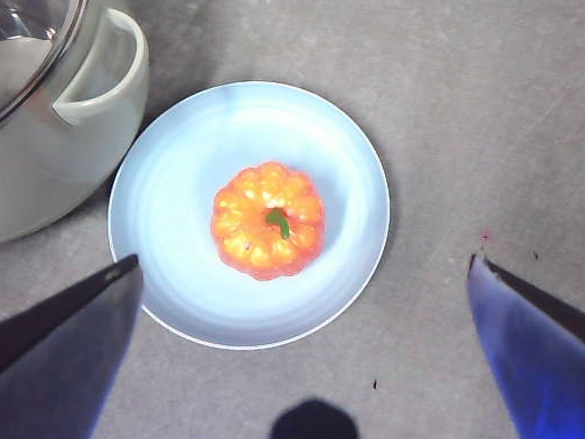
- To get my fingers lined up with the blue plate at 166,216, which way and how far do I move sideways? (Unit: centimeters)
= left by 10.5
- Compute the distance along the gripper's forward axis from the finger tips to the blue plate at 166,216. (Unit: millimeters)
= 233
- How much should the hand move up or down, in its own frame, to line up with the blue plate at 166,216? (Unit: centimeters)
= down by 10.2
